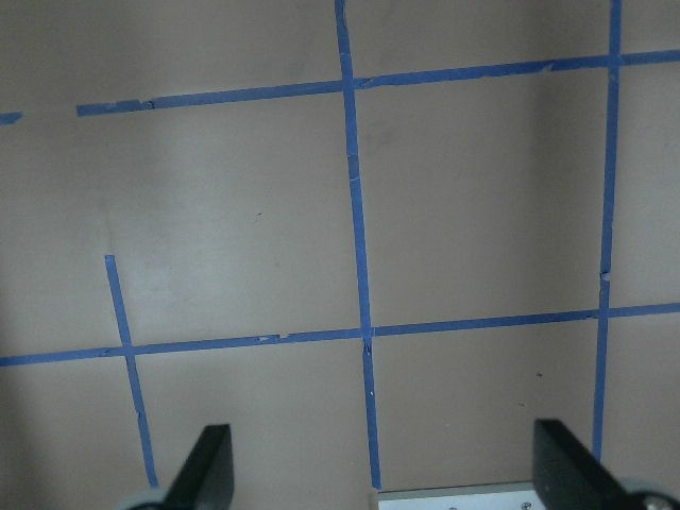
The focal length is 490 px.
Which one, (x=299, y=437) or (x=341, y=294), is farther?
(x=299, y=437)

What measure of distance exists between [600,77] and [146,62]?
1.336ft

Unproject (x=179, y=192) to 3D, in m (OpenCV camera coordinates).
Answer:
(-0.155, -0.059, 0.470)

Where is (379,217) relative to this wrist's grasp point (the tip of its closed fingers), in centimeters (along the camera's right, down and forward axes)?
(2.4, -9.4, 31.4)

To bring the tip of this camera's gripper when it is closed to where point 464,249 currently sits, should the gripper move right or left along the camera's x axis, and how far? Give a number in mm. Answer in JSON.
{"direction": "right", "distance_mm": 107}

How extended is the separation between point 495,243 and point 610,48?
19.9 cm

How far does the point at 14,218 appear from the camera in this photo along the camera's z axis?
0.477m

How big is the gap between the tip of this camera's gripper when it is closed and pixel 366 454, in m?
0.409

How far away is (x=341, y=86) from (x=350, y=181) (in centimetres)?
8.5

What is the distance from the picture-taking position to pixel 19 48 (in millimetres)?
439

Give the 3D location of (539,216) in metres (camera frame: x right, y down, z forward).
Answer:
(0.188, -0.037, 0.472)

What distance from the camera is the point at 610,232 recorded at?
476 mm

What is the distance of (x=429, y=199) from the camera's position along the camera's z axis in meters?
0.469

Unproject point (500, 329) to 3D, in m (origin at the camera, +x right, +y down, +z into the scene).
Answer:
(0.161, 0.076, 0.501)

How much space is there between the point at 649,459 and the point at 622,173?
31.7cm

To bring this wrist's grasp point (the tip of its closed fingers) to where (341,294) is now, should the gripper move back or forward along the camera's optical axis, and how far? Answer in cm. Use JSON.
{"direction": "forward", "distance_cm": 33.3}

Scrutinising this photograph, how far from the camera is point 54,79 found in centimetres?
44.6

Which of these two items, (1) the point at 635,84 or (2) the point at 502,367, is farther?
(2) the point at 502,367

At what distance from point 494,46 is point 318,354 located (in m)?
0.336

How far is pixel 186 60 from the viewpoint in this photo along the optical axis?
0.441m

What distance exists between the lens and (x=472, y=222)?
18.68 inches

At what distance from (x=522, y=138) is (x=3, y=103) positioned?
478 millimetres

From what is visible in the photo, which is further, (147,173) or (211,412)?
(211,412)

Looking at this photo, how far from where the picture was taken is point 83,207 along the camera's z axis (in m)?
0.474

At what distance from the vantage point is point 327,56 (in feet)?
1.441
